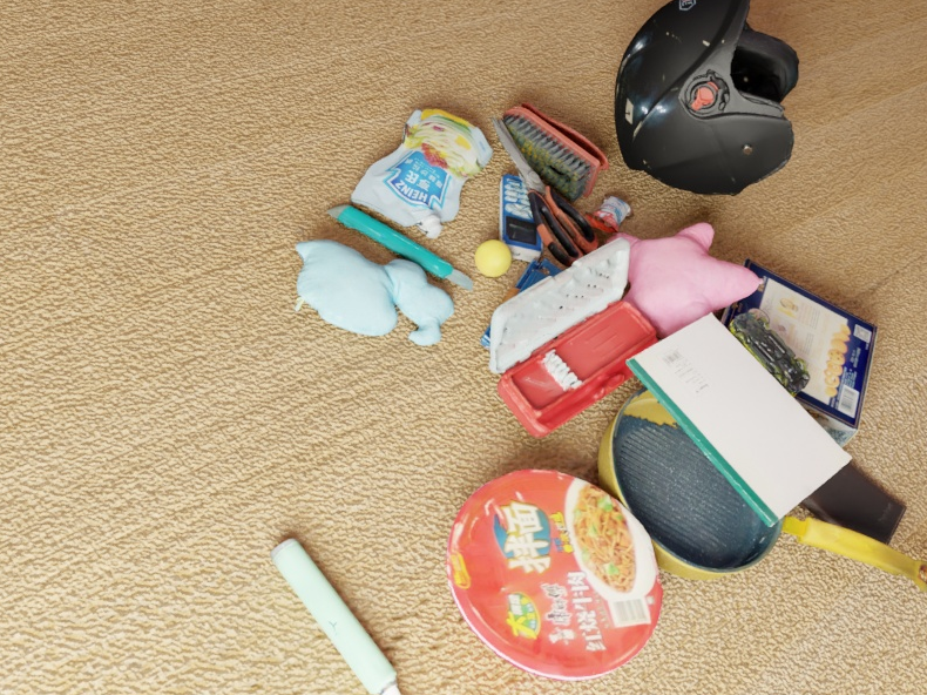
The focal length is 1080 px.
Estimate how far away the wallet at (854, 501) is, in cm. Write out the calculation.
Edges: (821, 484), (890, 543)
True size across the line of sight ≈ 9.5 cm
Size in pixels = √((890 - 821)² + (543 - 484)²) = 91 px
Distance = focal length · true size / size in pixels = 1080 · 9.5 / 91 = 112.7 cm
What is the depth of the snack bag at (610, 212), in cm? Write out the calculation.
Edges: (620, 197), (599, 230)
True size across the line of sight ≈ 4.6 cm
Size in pixels = √((620 - 599)² + (230 - 197)²) = 39 px
Distance = focal length · true size / size in pixels = 1080 · 4.6 / 39 = 127.4 cm
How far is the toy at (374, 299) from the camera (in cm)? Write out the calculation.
Edges: (298, 275), (451, 314)
True size across the line of sight ≈ 16.0 cm
Size in pixels = √((451 - 298)² + (314 - 275)²) = 158 px
Distance = focal length · true size / size in pixels = 1080 · 16.0 / 158 = 109.4 cm
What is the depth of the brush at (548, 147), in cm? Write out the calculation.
Edges: (501, 116), (596, 180)
True size across the line of sight ≈ 14.1 cm
Size in pixels = √((596 - 501)² + (180 - 116)²) = 115 px
Distance = focal length · true size / size in pixels = 1080 · 14.1 / 115 = 132.4 cm
